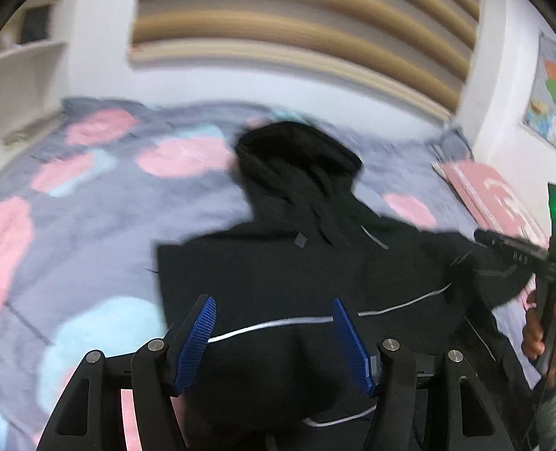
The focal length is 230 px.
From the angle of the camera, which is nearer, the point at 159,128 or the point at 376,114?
the point at 159,128

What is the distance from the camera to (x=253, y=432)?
0.141 metres

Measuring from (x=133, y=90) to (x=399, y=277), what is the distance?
102.1 cm

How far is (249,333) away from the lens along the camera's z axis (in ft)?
0.740

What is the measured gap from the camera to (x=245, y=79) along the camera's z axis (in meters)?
0.715

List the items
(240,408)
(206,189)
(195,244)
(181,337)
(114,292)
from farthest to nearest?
(206,189)
(195,244)
(114,292)
(240,408)
(181,337)

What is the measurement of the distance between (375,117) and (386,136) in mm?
114

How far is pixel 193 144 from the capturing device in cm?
55.1

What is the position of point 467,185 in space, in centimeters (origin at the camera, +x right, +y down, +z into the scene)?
(71.8, -16.3, 65.3)

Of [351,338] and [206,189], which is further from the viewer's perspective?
[206,189]

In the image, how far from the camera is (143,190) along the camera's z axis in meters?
0.380

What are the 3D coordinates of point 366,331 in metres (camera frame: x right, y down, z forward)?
(0.035, 0.041, 0.079)

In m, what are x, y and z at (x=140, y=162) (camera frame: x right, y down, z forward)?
(-0.310, -0.146, 0.447)

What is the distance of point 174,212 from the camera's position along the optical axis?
356 millimetres

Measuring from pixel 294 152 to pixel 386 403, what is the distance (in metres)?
0.494

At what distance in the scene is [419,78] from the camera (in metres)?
0.701

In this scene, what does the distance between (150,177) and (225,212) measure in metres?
0.188

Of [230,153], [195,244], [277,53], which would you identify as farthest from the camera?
[277,53]

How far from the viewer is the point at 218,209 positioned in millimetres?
382

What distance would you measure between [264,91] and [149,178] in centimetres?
57.4

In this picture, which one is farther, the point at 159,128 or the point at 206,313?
the point at 159,128

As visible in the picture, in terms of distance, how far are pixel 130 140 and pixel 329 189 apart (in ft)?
1.884

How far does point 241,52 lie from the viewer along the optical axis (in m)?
0.622
